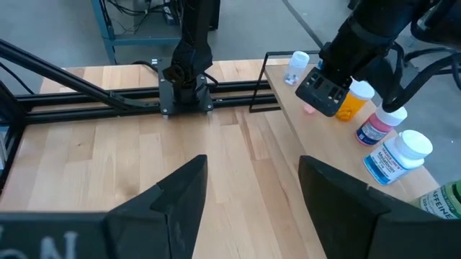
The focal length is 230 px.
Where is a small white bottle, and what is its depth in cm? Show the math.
Position in the image: (298, 63)
Endpoints: (289, 84), (303, 51)
Size in the image = √((303 − 289)² + (84 − 51)²) = 36 px
Real size ≈ 6.7 cm
Distance = focal length × real size / size in the image = 230 × 6.7 / 36 = 42.8 cm
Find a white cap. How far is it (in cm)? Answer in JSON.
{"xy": [392, 118], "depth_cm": 34.3}
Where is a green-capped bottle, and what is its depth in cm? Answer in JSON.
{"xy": [441, 202], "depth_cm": 28.1}
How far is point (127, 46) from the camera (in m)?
1.979
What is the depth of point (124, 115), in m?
0.556
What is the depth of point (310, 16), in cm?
261.3
